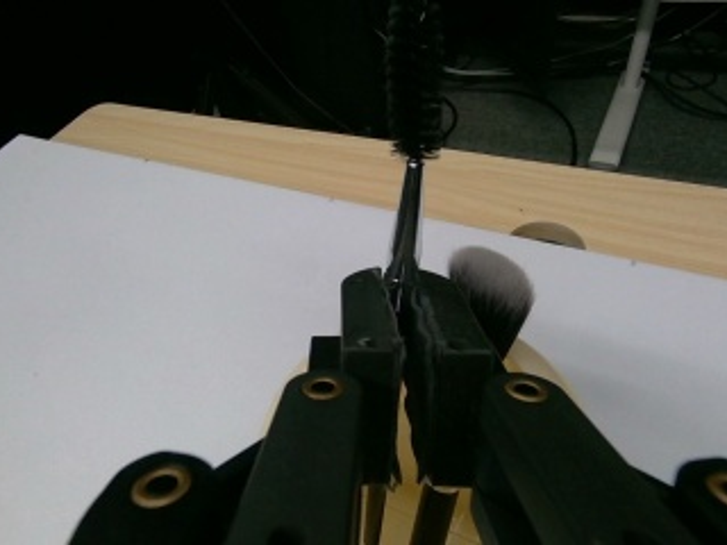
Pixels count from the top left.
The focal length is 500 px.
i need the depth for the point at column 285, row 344 28.8 cm
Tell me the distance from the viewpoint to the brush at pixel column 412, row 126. 9.3 cm
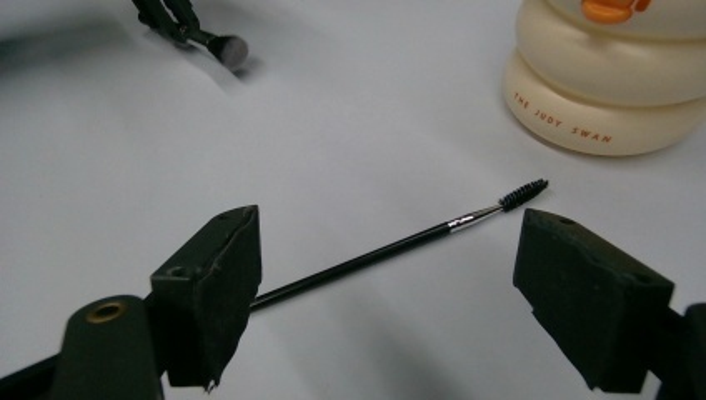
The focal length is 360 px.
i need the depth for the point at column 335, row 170 20.9 cm
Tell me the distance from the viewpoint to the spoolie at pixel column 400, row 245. 17.2 cm
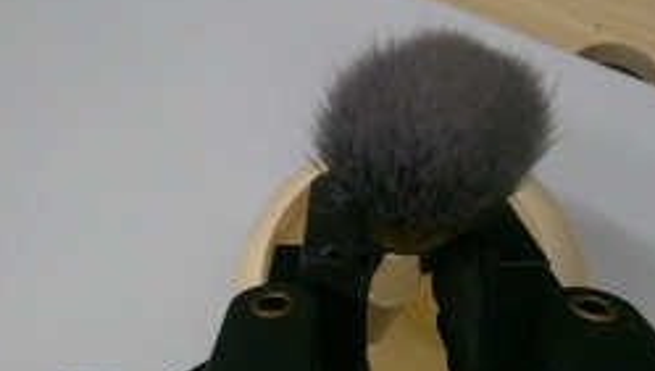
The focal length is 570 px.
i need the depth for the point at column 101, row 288 28.9 cm
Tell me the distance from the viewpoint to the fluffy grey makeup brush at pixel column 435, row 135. 7.4 cm
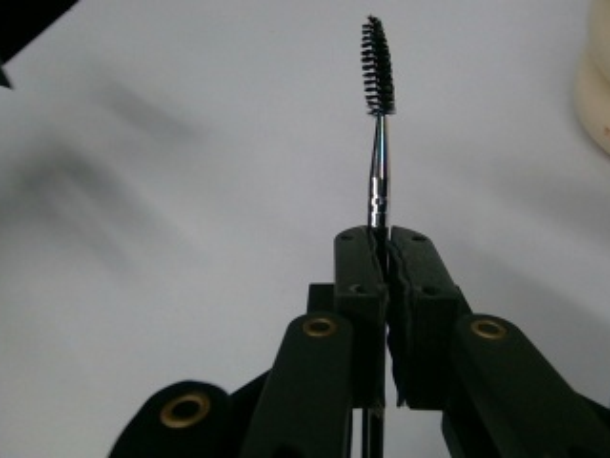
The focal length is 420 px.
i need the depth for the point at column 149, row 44 37.5 cm
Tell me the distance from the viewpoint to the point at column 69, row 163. 33.3 cm
